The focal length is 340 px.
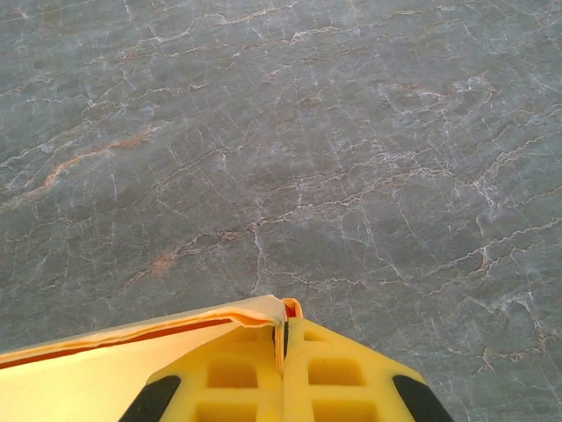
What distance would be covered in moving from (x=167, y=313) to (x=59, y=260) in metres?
0.085

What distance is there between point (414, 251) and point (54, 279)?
0.745 feet

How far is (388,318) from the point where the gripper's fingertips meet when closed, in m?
0.119

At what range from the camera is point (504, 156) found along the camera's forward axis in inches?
8.91

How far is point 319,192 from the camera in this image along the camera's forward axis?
0.744 ft

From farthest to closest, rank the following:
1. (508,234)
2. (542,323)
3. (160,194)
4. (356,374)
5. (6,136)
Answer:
(6,136)
(160,194)
(508,234)
(542,323)
(356,374)

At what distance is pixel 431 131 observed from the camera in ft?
0.781

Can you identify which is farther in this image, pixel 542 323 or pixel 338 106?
pixel 338 106

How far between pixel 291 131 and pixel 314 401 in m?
0.210

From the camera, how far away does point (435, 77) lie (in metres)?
0.256

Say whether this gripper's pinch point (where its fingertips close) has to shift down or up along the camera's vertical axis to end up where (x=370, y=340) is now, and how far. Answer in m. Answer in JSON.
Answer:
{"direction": "down", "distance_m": 0.038}

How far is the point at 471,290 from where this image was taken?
0.195 meters

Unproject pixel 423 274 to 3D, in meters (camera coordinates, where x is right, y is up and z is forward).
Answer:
(0.082, -0.039, 0.201)

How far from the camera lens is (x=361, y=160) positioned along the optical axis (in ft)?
0.766

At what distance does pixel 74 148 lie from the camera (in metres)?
0.257

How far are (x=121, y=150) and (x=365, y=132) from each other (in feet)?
0.585

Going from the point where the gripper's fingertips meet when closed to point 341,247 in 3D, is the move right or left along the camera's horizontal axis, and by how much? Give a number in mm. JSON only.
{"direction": "right", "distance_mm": 34}

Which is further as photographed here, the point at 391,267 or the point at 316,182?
the point at 316,182

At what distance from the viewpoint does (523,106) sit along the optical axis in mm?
240

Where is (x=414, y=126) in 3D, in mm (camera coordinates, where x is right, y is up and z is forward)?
(91, 58, 241)

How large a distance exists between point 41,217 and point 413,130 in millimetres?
266

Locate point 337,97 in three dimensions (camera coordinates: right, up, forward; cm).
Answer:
(4.0, 8.3, 25.6)

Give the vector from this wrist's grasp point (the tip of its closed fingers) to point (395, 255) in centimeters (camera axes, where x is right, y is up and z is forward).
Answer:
(6.6, 0.7, 11.3)

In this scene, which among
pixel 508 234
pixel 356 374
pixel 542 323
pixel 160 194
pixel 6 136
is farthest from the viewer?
pixel 6 136

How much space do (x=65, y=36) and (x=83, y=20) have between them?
0.023m

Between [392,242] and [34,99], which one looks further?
[34,99]

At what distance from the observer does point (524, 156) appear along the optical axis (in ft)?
0.738
